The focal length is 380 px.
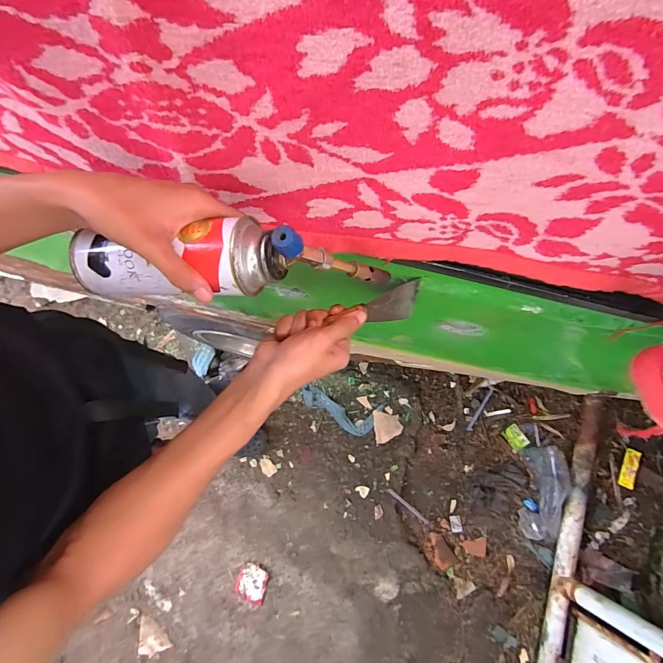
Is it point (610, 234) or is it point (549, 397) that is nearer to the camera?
point (610, 234)

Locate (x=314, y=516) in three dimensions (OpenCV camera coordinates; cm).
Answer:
(-5.4, 59.1, 121.7)

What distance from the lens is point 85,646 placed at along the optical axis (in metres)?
1.15

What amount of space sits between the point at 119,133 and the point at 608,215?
39.9cm

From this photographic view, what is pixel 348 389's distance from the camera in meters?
1.31

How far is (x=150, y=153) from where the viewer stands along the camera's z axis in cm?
33.2

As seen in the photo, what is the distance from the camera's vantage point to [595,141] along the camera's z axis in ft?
0.81

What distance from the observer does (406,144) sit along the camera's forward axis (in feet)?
0.92

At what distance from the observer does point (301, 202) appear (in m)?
0.37

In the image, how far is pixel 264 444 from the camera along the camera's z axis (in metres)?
1.26

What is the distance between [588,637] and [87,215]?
1.49m

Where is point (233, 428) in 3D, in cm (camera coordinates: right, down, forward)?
(-9.2, 9.1, 35.6)

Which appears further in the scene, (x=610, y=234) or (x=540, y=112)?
(x=610, y=234)

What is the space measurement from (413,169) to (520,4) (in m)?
0.12

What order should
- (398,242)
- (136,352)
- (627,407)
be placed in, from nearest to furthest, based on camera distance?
1. (398,242)
2. (136,352)
3. (627,407)

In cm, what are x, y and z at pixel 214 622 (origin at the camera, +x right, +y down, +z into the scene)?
(-35.7, 88.6, 116.0)

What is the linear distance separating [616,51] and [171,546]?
1.47 metres

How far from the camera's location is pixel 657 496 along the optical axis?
1.19 metres

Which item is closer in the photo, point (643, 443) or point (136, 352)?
point (136, 352)

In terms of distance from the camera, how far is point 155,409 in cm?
55.0

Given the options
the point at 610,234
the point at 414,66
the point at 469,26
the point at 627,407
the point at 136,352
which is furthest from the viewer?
the point at 627,407

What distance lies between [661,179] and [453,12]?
0.606ft

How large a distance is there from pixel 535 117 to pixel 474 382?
1203 mm
